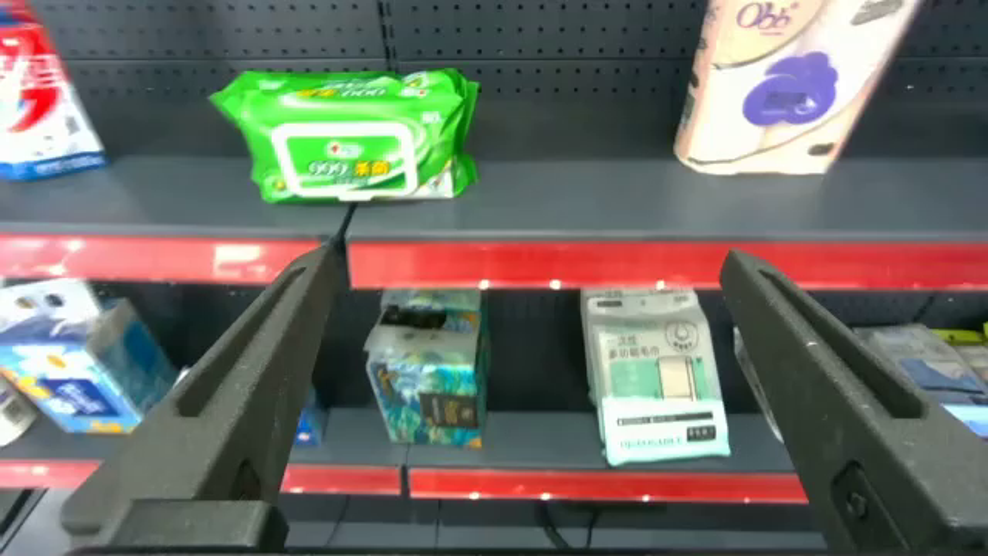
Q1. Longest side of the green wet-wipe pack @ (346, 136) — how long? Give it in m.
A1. 0.193

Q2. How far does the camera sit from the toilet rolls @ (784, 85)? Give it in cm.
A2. 44.4

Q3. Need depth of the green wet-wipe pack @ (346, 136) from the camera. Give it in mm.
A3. 428

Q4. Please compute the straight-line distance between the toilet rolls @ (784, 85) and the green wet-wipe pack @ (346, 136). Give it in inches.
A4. 15.1

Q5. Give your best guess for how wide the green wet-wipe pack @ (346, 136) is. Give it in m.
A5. 0.112

